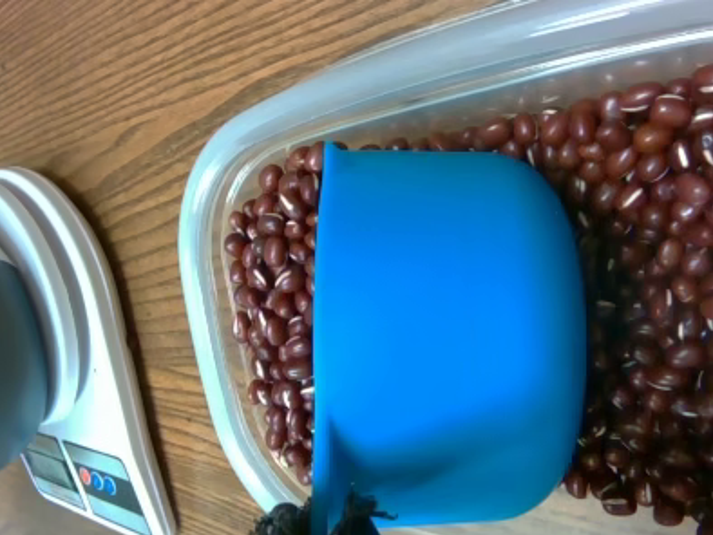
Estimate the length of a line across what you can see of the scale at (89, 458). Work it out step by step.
Real size: about 22.0 cm
Opposite edges: (5, 168), (117, 531)
Size in pixels = sqrt((117 - 5)^2 + (531 - 168)^2) = 380 px
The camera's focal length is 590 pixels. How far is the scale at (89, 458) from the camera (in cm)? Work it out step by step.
Depth = focal length * real size / size in pixels = 590 * 22.0 / 380 = 34.2 cm
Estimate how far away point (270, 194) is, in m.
0.14
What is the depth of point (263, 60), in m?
0.22
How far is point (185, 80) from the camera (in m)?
0.24
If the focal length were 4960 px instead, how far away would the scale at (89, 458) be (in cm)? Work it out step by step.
Depth = focal length * real size / size in pixels = 4960 * 22.0 / 380 = 287.2 cm
